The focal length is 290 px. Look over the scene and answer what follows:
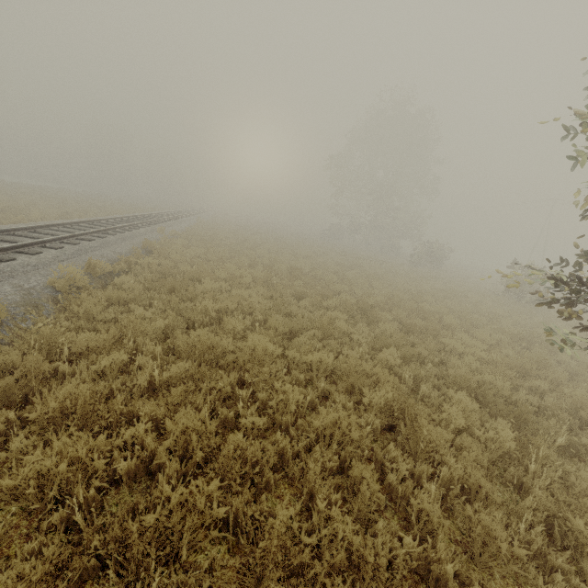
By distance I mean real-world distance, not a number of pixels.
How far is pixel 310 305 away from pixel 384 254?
91.8 feet

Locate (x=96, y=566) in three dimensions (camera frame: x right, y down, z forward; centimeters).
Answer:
(-163, 226, 244)

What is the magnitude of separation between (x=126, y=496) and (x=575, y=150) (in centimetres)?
846

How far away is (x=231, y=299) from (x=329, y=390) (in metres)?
4.18

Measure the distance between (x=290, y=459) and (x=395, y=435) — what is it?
2.07 meters

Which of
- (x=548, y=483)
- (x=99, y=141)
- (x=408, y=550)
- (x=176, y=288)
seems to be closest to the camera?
(x=408, y=550)

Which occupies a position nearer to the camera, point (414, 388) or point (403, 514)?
point (403, 514)

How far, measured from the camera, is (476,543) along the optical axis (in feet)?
10.2

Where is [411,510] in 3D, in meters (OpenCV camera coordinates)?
(1.34, 2.48, 3.37)

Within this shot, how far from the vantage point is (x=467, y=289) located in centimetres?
2025

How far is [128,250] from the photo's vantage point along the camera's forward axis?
11914 mm

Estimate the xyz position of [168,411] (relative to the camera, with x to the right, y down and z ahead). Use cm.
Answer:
(-173, 162, 406)

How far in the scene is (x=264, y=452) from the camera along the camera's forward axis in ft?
12.5

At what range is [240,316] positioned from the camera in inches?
299

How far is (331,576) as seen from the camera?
2801mm

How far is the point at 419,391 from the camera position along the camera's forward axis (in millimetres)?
6191

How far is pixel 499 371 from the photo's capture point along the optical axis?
22.6 feet

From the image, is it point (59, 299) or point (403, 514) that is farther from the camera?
point (59, 299)

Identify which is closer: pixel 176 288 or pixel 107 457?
pixel 107 457

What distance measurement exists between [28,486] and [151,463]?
1103mm

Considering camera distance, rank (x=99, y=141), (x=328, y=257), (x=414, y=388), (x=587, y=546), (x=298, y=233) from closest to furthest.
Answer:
(x=587, y=546)
(x=414, y=388)
(x=328, y=257)
(x=298, y=233)
(x=99, y=141)

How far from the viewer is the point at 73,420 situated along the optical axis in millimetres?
3617

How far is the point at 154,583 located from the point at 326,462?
2.19 metres
